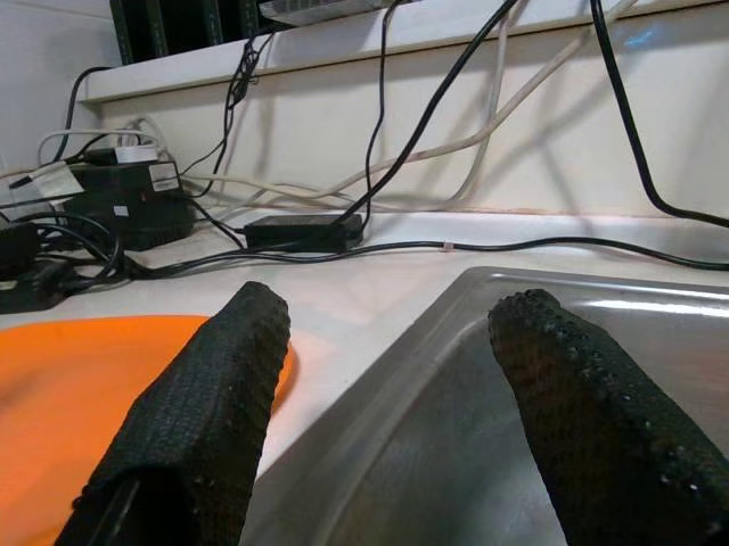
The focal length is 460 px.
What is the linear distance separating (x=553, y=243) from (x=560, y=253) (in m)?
0.013

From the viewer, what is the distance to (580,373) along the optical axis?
0.071m

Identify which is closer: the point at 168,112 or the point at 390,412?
the point at 390,412

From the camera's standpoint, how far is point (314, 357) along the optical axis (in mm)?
295

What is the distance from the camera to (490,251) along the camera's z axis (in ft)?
1.519

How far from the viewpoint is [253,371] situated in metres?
0.076

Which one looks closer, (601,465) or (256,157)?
(601,465)

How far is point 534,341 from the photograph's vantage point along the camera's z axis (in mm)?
86

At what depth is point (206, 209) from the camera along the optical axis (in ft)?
2.127

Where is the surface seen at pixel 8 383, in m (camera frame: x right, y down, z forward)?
(-0.216, 0.071, 0.272)

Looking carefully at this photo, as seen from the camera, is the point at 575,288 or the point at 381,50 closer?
the point at 575,288

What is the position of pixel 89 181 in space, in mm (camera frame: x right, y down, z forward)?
(-361, -112, 591)

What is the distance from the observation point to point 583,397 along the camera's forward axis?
69 mm

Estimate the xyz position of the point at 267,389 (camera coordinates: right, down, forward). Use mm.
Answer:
(-18, 23, 84)

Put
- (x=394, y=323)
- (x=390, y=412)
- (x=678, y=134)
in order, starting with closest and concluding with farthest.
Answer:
1. (x=390, y=412)
2. (x=394, y=323)
3. (x=678, y=134)

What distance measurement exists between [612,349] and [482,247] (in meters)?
0.403

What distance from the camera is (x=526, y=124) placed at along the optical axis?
435mm

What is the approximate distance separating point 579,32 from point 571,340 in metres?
0.397

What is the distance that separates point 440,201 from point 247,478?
456 millimetres

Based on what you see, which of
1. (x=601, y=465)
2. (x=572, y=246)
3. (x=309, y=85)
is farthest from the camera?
(x=309, y=85)

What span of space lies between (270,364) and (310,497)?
4.72 inches

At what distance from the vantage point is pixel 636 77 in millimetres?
381
